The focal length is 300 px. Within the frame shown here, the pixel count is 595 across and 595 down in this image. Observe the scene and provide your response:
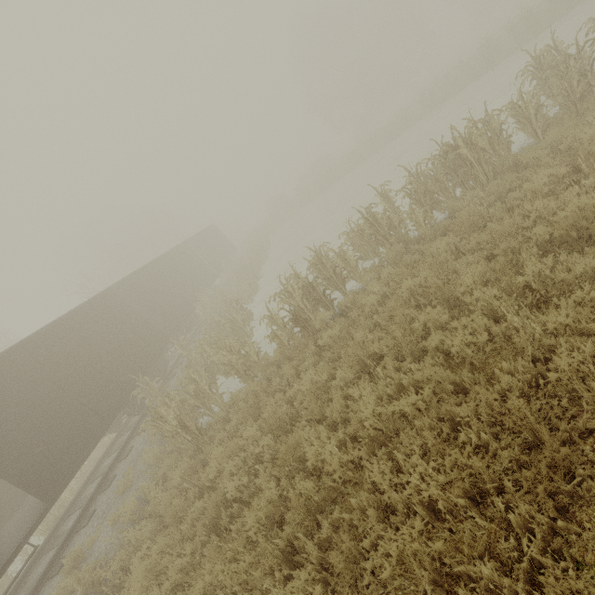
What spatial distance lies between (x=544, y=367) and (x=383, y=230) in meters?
5.80

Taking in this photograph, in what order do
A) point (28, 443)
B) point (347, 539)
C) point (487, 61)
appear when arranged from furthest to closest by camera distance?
point (487, 61)
point (28, 443)
point (347, 539)

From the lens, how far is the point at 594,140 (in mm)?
5832

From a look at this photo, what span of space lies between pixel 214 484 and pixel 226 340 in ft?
13.8

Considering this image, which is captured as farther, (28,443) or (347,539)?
(28,443)

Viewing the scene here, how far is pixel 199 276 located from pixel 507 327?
19757 mm

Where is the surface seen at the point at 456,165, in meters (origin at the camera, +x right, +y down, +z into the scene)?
(4.67, -3.91, 8.77)

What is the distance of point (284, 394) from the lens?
746cm

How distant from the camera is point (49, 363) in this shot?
9359 millimetres

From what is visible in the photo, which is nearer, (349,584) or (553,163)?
(349,584)

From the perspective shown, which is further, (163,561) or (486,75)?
(486,75)

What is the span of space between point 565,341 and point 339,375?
3465 mm

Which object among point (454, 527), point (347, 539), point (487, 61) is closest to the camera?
point (454, 527)

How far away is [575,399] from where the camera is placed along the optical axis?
3.33 meters

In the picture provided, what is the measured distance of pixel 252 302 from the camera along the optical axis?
58.5 feet

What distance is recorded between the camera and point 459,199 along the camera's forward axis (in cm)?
792

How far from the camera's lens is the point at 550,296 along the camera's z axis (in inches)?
171

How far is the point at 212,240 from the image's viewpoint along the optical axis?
91.7ft

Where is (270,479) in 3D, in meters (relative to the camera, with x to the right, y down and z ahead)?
(-0.48, 3.19, 5.22)

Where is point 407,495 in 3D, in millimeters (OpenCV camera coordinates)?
(1266, 2271, 3420)

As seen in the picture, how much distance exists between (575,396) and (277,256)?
23.3 meters

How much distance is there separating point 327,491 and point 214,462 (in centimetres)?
281
